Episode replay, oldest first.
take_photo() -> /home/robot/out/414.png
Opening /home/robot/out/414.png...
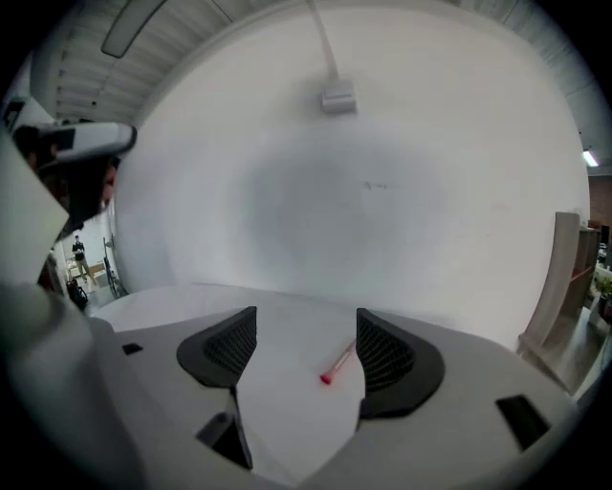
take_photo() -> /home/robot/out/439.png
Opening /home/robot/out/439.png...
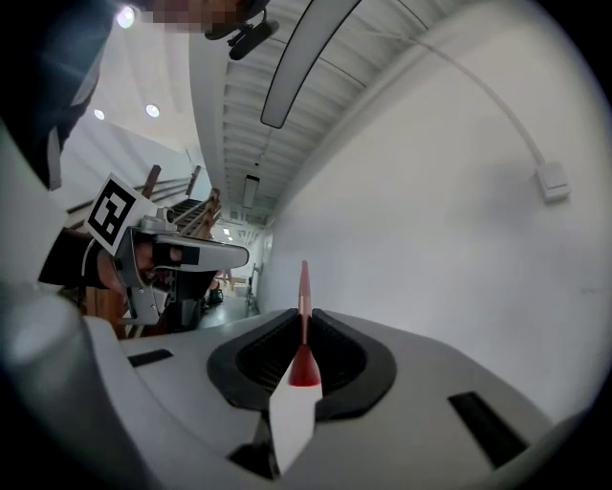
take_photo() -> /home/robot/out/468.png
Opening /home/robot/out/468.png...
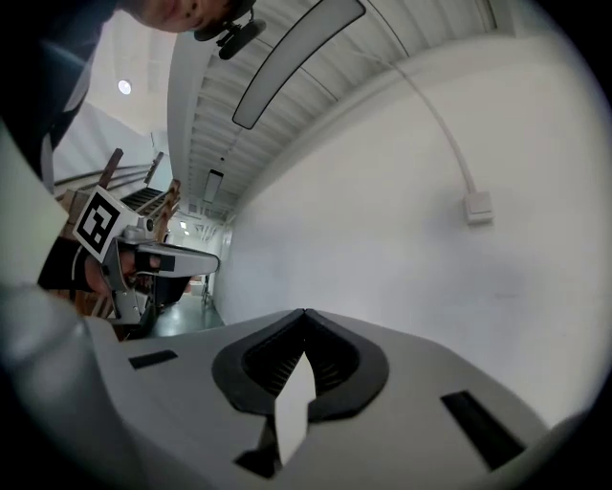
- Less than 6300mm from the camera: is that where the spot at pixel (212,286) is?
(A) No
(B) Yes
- (B)
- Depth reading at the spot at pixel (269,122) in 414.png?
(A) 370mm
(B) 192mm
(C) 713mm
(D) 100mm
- (A)
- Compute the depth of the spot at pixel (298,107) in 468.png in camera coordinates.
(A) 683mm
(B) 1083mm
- (B)
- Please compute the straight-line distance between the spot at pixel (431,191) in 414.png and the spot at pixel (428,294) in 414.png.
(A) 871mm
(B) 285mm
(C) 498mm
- (B)
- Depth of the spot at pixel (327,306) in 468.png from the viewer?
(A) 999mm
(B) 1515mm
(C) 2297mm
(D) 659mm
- (D)
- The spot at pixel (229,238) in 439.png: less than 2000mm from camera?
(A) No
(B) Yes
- (A)
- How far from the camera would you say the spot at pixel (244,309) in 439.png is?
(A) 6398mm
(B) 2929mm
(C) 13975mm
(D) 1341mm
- (B)
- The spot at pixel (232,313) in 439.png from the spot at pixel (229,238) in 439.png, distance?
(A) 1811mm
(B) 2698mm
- (B)
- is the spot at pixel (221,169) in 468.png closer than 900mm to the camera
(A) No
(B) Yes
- (A)
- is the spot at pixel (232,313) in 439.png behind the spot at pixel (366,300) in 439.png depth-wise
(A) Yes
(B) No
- (A)
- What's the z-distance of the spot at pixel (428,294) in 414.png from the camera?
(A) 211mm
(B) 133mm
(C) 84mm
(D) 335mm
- (D)
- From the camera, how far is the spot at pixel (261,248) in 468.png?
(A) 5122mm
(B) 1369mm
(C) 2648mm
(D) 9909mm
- (B)
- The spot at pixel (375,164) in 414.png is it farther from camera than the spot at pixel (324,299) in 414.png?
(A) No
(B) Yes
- (A)
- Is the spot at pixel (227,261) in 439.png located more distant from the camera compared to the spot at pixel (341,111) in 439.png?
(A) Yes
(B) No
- (B)
